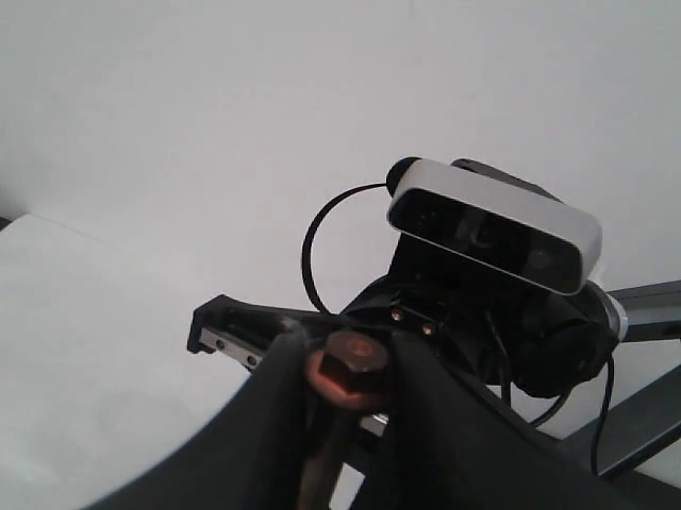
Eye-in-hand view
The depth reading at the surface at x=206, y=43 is 64.0 cm.
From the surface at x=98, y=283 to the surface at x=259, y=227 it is 23.0 cm.
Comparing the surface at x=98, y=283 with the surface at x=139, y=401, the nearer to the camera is the surface at x=139, y=401.
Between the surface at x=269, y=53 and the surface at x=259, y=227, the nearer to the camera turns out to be the surface at x=269, y=53.
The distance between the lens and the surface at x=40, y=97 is 70.4 cm.
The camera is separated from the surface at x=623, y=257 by 65.7 cm.
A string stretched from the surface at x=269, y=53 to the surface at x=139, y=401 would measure 42.8 cm.
